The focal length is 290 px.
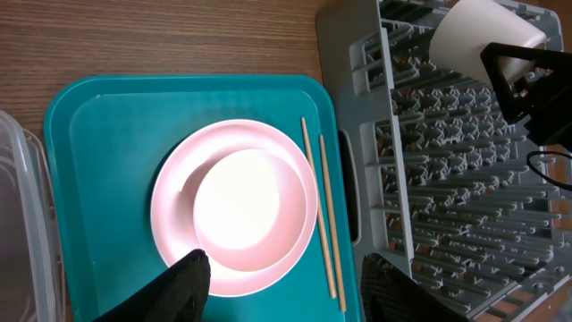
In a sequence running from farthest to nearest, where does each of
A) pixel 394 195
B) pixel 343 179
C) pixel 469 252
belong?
1. pixel 469 252
2. pixel 343 179
3. pixel 394 195

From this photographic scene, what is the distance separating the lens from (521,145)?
583 millimetres

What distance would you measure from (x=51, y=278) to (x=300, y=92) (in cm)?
30.1

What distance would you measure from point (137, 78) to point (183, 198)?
4.88 inches

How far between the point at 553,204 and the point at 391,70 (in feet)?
1.72

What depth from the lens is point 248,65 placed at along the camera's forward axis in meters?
0.34

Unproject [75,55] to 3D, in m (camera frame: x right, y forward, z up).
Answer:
(-0.194, 0.263, 0.097)

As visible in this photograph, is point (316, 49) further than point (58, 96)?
Yes

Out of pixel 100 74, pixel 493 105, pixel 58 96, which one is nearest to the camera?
pixel 58 96

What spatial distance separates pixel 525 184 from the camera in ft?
1.91

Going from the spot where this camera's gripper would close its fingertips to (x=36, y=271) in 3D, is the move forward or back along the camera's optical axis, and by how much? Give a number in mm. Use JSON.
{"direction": "forward", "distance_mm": 67}

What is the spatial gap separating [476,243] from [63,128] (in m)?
0.58

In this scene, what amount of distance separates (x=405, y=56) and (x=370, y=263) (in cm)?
43.7

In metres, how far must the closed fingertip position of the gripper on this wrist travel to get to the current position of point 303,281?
0.30

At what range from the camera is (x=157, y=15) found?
0.30 meters

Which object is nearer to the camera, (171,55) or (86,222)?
(86,222)

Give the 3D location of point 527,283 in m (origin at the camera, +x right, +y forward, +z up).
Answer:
(0.422, 0.504, -0.213)

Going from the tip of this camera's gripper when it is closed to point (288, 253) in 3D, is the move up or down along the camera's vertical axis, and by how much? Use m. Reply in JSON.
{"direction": "down", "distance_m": 0.065}

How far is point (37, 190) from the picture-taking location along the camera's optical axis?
0.547ft

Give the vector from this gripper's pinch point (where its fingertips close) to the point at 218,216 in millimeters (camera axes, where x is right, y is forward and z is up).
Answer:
(-73, 219, -25)

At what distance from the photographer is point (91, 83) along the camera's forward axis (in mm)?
257

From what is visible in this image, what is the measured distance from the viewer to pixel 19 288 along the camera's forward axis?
0.24 m

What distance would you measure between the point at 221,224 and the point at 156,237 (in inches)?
2.70

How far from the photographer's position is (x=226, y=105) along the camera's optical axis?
32.7cm

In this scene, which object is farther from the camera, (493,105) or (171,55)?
(493,105)

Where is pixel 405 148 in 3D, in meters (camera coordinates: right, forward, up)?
(0.182, 0.447, 0.021)

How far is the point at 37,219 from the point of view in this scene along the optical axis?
164 millimetres
